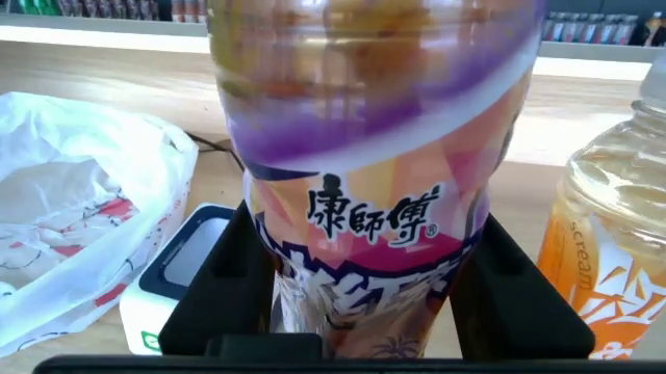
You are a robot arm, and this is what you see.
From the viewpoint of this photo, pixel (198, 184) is 48.0 cm away.
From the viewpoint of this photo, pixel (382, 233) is 6.7 cm away.
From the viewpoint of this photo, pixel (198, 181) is 48.6 cm away.
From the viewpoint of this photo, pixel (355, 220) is 6.6 cm away.
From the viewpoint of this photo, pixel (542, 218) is 41.9 cm away.
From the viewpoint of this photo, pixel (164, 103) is 60.0 cm away.
